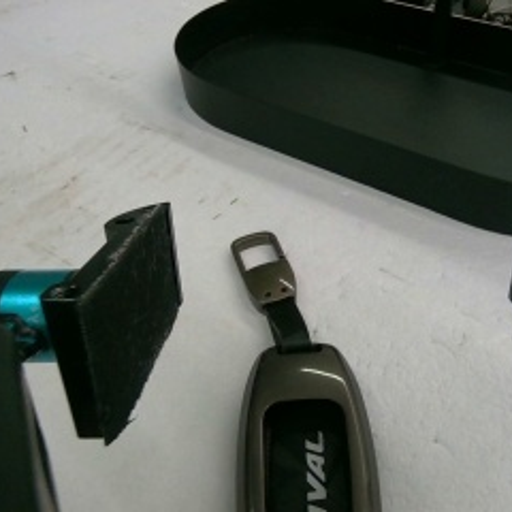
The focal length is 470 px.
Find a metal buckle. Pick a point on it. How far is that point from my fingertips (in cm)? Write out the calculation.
Where the fingertips would meet: pixel (345, 282), depth ≈ 11.2 cm
Metal buckle: pixel (269, 280), depth ≈ 18.9 cm
Forward = object depth - fingertip depth = 18.9 - 11.2 = 7.7 cm
Right of the fingertips ≈ -2.5 cm
Down from the fingertips ≈ 0.4 cm
Distance = sqrt(forward^2 + right^2 + down^2) = sqrt(7.7^2 + (-2.5)^2 + 0.4^2) = 8.1 cm
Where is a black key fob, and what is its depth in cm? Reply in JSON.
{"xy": [308, 453], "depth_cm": 14.1}
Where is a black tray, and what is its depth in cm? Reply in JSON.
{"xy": [470, 114], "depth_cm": 28.8}
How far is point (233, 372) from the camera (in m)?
0.169
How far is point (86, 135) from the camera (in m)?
0.272
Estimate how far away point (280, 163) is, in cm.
25.3
